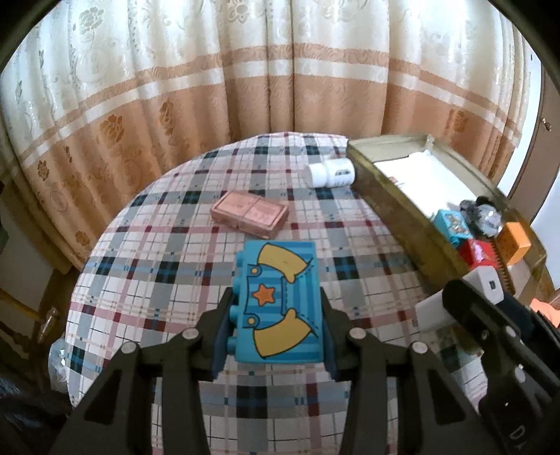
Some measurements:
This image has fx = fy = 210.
Prompt: Which one is farther, camera-wise: the blue toy brick at 277,316 or the white bottle at 331,173? Tell me briefly.
Response: The farther one is the white bottle.

Prompt: The blue toy brick at 277,316: how wide? (Unit: millimetres) Tell me briefly.
Response: That'd be about 37 mm.

